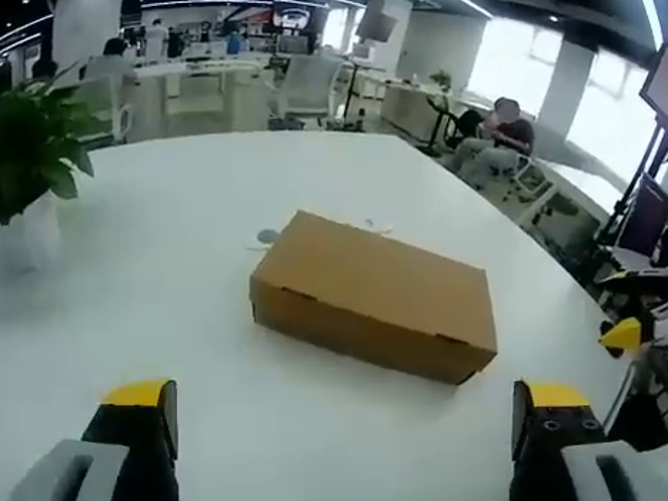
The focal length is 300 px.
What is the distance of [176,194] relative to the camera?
58.0 centimetres

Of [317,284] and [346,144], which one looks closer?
[317,284]

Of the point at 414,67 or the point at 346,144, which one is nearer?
the point at 346,144

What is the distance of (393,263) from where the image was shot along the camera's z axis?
38.6 centimetres

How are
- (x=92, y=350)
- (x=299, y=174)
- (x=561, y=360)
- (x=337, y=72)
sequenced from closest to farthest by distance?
1. (x=92, y=350)
2. (x=561, y=360)
3. (x=299, y=174)
4. (x=337, y=72)

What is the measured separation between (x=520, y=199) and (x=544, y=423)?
3392 mm

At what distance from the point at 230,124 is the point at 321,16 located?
1.610 meters

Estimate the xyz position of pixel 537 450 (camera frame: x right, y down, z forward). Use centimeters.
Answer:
(6.0, 6.0, 5.9)

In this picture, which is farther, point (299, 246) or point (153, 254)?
point (153, 254)

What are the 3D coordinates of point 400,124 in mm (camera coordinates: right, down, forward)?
(1015, -1935, 4258)

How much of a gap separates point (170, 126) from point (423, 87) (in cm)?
339.7

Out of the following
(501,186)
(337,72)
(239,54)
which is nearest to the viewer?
(337,72)

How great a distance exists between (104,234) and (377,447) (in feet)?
1.855

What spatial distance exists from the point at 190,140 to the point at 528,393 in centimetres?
98.6

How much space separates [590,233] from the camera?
196.1 cm

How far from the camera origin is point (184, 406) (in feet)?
0.890

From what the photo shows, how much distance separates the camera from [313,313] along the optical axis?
1.094 ft

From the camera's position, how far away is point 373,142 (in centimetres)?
106.6

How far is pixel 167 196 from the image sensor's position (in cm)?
56.9

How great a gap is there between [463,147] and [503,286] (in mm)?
3008

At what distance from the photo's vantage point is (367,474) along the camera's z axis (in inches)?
9.85

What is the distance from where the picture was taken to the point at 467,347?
30.2 cm

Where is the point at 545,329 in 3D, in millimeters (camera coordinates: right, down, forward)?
(409, 152, 460)
